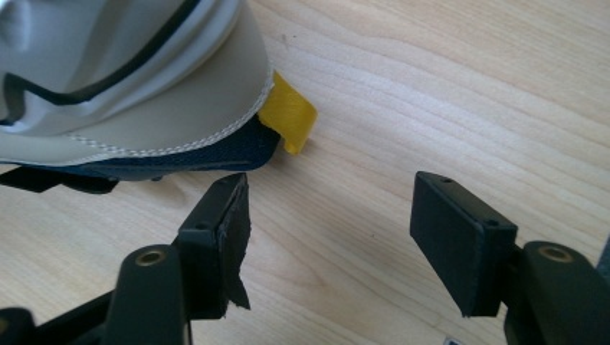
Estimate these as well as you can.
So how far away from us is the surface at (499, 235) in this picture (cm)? The surface at (499, 235) sits about 6.9 cm away.
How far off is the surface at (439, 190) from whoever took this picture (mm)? Close to 88 mm.
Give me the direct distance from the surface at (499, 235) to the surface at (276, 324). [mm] The distance is about 112 mm.
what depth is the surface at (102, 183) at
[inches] Its depth is about 5.0 in.
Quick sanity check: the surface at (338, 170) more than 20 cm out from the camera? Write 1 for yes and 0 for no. 0
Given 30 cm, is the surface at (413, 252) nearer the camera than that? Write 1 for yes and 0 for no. 1
